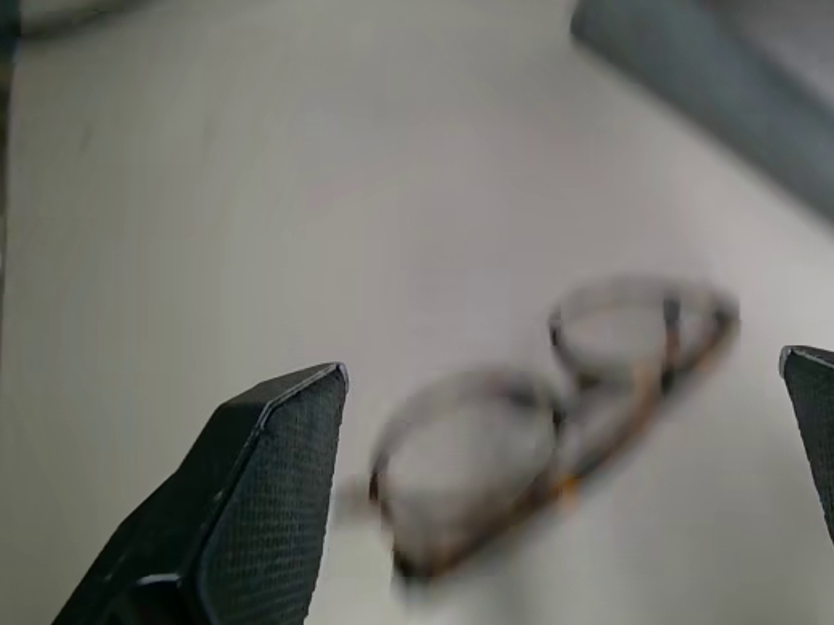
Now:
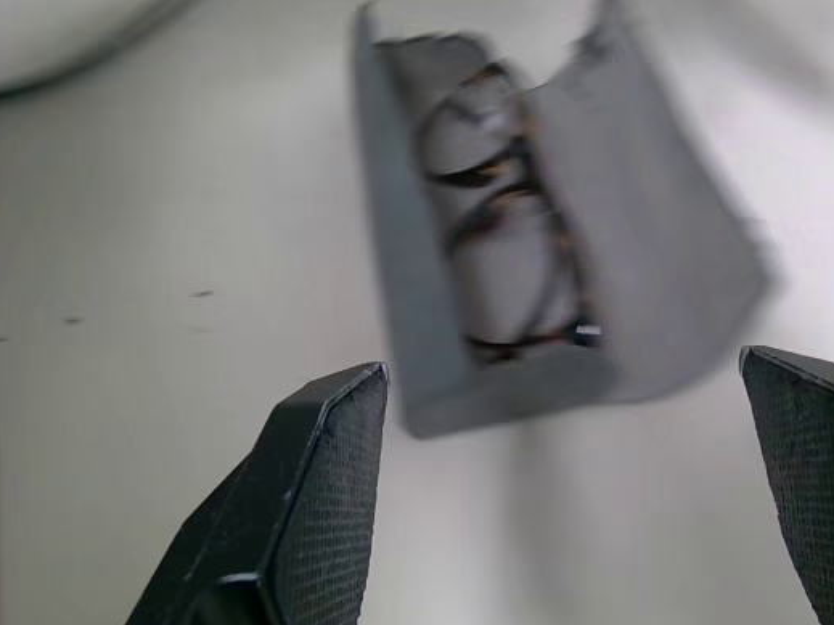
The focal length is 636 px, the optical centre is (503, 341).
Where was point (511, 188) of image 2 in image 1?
moved
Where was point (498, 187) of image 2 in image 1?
moved
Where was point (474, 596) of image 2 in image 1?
[403, 382]
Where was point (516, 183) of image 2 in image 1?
moved
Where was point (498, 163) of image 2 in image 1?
moved
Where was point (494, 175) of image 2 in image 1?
moved
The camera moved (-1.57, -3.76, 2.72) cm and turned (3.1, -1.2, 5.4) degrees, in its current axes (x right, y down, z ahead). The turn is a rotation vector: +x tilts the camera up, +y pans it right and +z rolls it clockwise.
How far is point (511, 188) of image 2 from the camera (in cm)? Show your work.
In image 1: it moved, so can't triangulate
Estimated depth ≈ 20.0 cm
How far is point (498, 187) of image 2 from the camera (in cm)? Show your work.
In image 1: it moved, so can't triangulate
Estimated depth ≈ 19.9 cm
